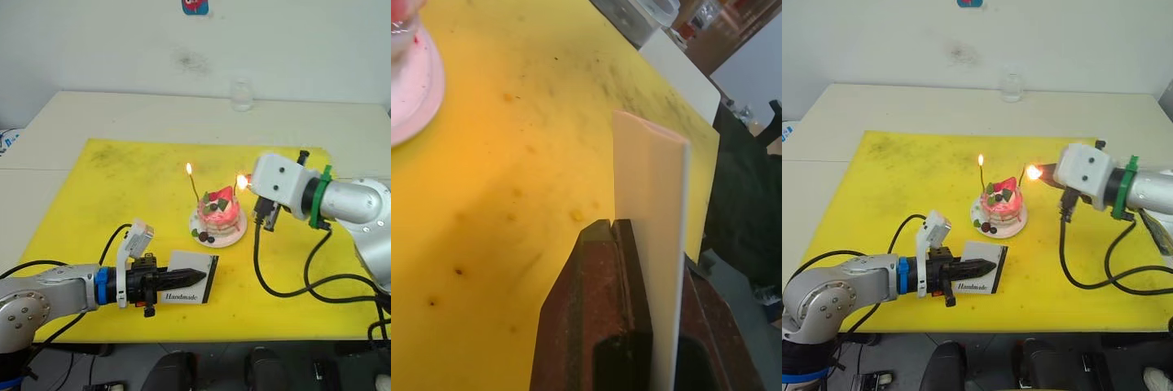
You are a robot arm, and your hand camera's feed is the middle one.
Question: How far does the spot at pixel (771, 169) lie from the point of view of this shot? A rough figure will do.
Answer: Approximately 97 centimeters.

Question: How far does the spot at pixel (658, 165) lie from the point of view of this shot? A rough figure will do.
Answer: Approximately 6 centimeters.

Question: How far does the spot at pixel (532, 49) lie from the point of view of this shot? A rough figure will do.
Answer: Approximately 23 centimeters.

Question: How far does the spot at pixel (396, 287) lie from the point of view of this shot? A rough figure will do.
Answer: Approximately 11 centimeters.

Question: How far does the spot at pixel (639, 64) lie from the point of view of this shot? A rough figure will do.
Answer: Approximately 34 centimeters.

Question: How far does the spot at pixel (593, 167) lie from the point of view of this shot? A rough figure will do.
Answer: Approximately 21 centimeters.

